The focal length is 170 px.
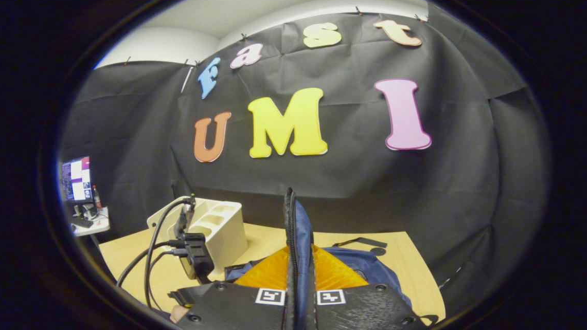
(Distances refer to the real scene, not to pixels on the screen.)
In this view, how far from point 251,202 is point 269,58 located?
86.6 centimetres

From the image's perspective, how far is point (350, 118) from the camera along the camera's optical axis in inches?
22.44

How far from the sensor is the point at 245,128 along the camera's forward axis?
30.52 inches

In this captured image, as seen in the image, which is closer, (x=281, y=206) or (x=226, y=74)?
(x=281, y=206)

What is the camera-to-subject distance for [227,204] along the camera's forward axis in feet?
1.752

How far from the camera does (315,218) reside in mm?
635

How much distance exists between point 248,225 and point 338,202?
45.8 centimetres

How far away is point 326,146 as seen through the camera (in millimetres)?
609

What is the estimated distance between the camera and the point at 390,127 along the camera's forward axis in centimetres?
50.2

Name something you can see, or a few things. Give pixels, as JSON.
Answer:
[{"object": "bookshelf", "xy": [215, 228]}]

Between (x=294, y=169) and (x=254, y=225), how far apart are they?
37.4 cm

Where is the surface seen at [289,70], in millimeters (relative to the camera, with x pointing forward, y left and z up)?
(694, 21, 519)

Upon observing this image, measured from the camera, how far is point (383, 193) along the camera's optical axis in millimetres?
528

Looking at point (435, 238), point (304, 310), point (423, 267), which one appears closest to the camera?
point (304, 310)

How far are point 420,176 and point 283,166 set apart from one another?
52.6 cm

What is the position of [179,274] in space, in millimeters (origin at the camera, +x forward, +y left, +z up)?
(326, 374, -375)

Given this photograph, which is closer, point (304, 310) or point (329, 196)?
point (304, 310)

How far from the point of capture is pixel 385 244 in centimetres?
47.1
